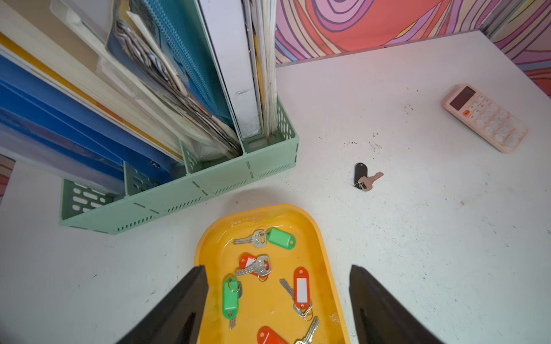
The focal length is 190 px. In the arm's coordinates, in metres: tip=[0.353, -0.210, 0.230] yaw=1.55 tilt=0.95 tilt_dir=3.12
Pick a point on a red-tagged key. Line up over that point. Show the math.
Red-tagged key: at (301, 277)
Where the gripper would land: (277, 276)
Offset right in the picture ≈ 0.036 m
Offset up in the picture ≈ -0.001 m
Picture right, in the arm's axes = (cos(yaw), sin(yaw)) = (cos(1.55), sin(1.55)) = (0.021, 1.000)
Picture up, in the arm's axes = (-sin(yaw), cos(yaw)) = (-1.000, 0.021)
Move = offset right · picture right + offset up · picture up = 0.036 · (0.021, 1.000) + (-0.001) · (-1.000, 0.021) = (0.002, 0.036) m
New position = tip + move = (0.353, -0.210) + (0.002, 0.036) = (0.355, -0.174) m
Distance to move = √(0.002² + 0.036²) = 0.036 m
Lined up before moving (within 0.02 m)? 0.036 ≥ 0.02, so no
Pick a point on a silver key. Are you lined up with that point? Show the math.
Silver key: at (255, 239)
Where the gripper would land: (277, 276)
Offset right in the picture ≈ -0.034 m
Offset up in the picture ≈ 0.049 m
Picture right, in the arm's axes = (cos(yaw), sin(yaw)) = (cos(1.55), sin(1.55)) = (0.021, 1.000)
Picture up, in the arm's axes = (-sin(yaw), cos(yaw)) = (-1.000, 0.021)
Move = offset right · picture right + offset up · picture up = -0.034 · (0.021, 1.000) + 0.049 · (-1.000, 0.021) = (-0.050, -0.033) m
New position = tip + move = (0.353, -0.210) + (-0.050, -0.033) = (0.303, -0.243) m
Distance to move = √((-0.050)² + (-0.033)²) = 0.060 m
Lined up (within 0.02 m)? 0.060 ≥ 0.02, so no
